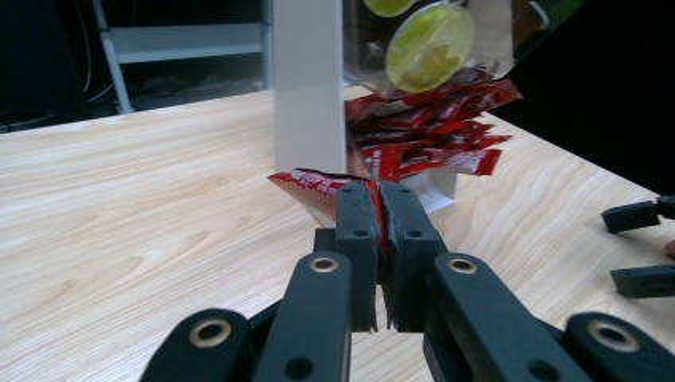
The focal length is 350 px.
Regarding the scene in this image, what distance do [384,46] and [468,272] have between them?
0.157 meters

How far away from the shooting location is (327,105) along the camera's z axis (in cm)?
23.9

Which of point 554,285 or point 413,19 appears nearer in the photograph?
point 413,19

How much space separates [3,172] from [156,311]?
221 mm

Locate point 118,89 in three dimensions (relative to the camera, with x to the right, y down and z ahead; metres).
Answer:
(-0.955, -0.442, 1.494)

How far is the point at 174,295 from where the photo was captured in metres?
0.232

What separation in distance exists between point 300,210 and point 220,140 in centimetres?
14.5

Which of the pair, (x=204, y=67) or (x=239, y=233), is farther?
(x=204, y=67)

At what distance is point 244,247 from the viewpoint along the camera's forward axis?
10.69 inches

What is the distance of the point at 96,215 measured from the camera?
27.9cm

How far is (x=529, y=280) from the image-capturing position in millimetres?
278

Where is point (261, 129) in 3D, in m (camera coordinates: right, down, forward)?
(-0.092, -0.074, 0.417)

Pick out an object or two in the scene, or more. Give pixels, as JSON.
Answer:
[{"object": "flat red foil sachet", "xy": [319, 188]}]

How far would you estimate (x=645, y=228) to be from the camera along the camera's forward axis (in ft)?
1.151

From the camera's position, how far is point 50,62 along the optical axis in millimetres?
1223

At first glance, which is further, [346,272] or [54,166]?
[54,166]

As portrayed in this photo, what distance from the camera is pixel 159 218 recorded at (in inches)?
11.24

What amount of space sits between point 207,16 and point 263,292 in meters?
1.862
